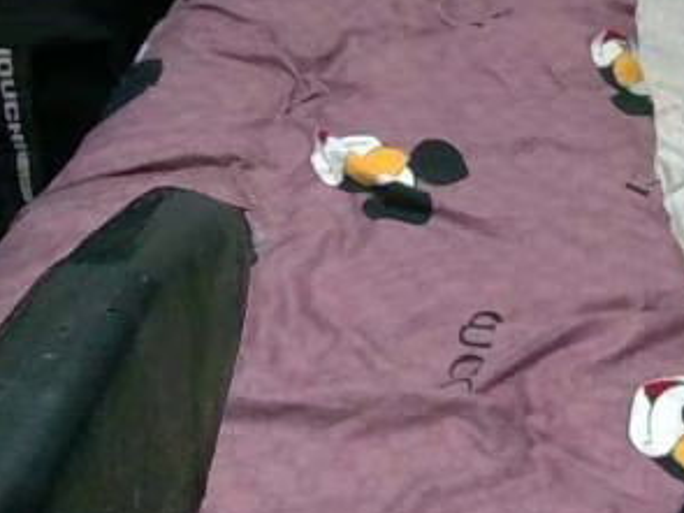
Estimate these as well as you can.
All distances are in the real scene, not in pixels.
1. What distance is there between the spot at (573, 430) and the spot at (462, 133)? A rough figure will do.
Approx. 0.32 m
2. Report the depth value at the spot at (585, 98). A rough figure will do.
Approx. 0.84 m
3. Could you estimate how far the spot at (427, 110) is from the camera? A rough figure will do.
Approx. 0.82 m
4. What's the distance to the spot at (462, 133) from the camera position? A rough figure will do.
Approx. 0.80 m
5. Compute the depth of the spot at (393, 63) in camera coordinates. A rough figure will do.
Approx. 0.88 m
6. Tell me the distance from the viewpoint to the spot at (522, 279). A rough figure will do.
Approx. 0.65 m
